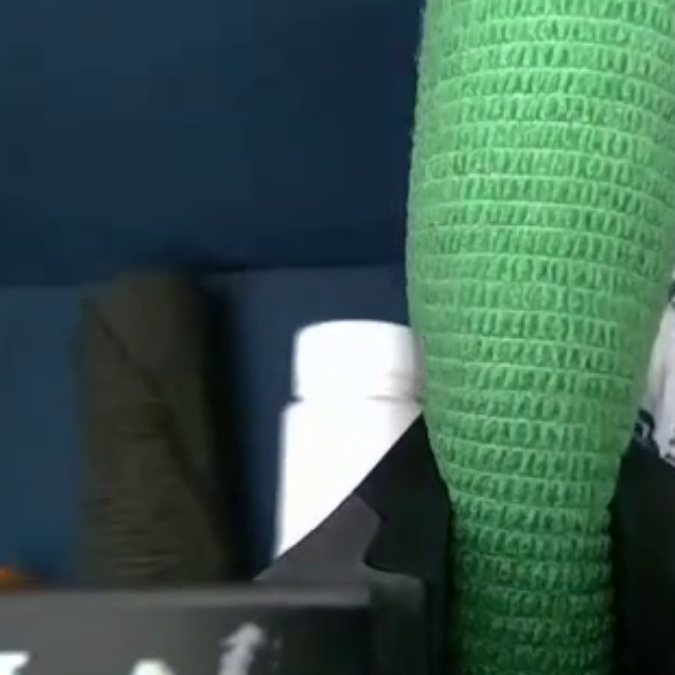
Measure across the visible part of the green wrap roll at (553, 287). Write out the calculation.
Physical size ≈ 3.0 cm
Edge pixels: (407, 272), (664, 299)
Size in pixels = √((664 − 407)² + (299 − 272)²) = 258 px
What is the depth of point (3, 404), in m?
0.21
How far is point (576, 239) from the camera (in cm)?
7.3
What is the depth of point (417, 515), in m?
0.07
